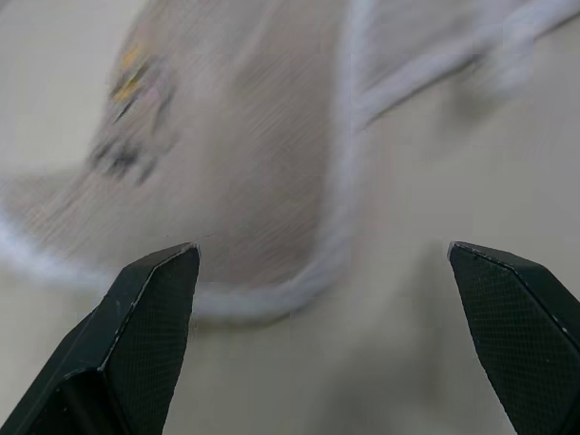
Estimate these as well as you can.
Operator: Of the two, the surface at (329, 217) and the towel at (242, 154), which is closest to the camera?
Robot: surface at (329, 217)
Operator: Give an estimate of the distance between the towel at (242, 154) and the surface at (528, 293). Measure in inches.
Robot: 4
Operator: Which has the larger distance to the camera, the surface at (436, 99) or the surface at (543, 390)?
Robot: surface at (436, 99)
Operator: Which is further off, the surface at (341, 153) or the surface at (528, 293)?
Robot: surface at (341, 153)
Operator: Say the depth of the surface at (322, 346). Measure in inches.
Robot: 4
